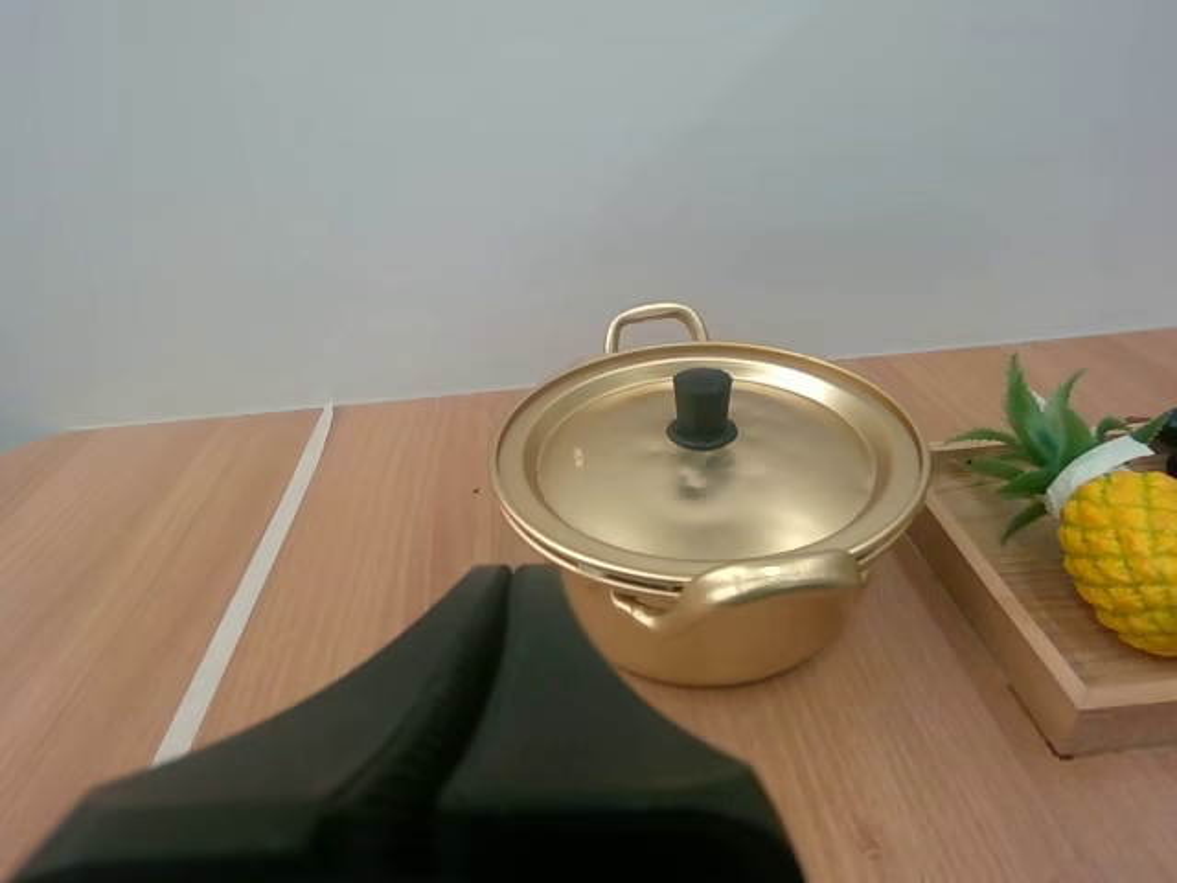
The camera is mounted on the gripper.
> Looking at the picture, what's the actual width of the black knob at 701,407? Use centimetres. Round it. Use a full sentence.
The physical width of the black knob at 701,407 comes out to 2 centimetres.
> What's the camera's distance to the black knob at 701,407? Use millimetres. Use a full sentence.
From the lens, the black knob at 701,407 is about 274 millimetres away.
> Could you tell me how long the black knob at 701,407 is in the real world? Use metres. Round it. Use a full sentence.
Tip to tip, the black knob at 701,407 measures about 0.03 metres.
